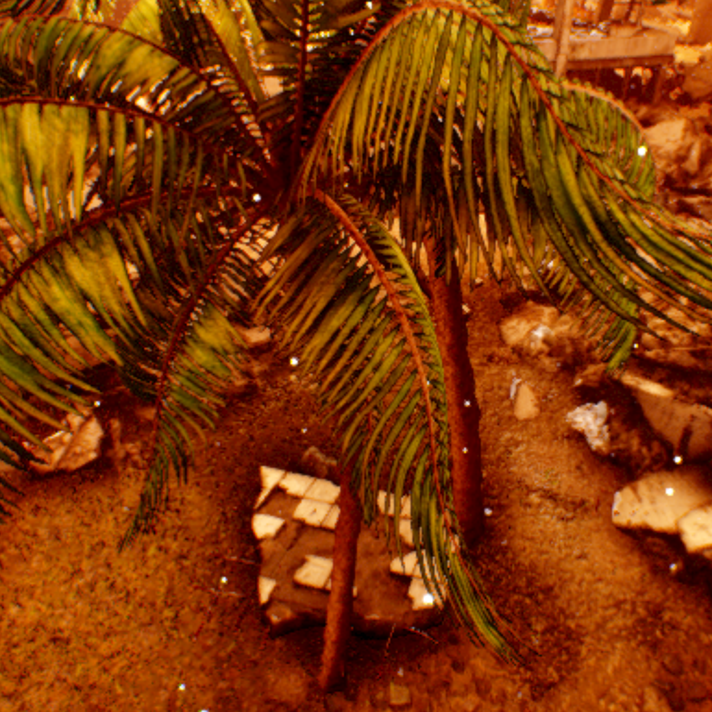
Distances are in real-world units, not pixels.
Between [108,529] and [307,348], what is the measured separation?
8545 millimetres

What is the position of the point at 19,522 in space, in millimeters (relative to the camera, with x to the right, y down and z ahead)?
(-5089, 2512, 10261)

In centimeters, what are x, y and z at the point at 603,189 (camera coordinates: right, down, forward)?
(63, -42, 139)

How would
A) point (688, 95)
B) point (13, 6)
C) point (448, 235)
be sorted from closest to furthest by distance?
point (448, 235) → point (13, 6) → point (688, 95)

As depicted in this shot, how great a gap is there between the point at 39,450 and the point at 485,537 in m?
7.54

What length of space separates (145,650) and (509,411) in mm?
7181

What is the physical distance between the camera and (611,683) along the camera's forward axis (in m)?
7.90

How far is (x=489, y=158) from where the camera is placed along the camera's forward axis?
5.36 ft

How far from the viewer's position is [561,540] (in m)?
9.48

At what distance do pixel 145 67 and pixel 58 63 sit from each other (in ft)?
1.24

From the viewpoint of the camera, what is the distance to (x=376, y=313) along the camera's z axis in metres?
2.44

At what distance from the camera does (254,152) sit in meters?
3.38

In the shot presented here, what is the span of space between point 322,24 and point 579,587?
8.61m

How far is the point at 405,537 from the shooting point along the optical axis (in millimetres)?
9453

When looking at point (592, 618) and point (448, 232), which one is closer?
point (448, 232)

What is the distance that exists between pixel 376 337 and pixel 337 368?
249 millimetres

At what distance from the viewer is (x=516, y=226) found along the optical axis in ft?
5.34

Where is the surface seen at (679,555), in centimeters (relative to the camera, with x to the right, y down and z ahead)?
(504, 308, 879)

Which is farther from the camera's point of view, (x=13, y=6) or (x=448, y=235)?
(x=13, y=6)

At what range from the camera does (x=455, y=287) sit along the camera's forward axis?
242 inches

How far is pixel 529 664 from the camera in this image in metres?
8.11

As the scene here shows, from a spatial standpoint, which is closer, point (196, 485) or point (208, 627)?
point (208, 627)

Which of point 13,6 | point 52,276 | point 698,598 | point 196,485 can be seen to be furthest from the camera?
point 196,485
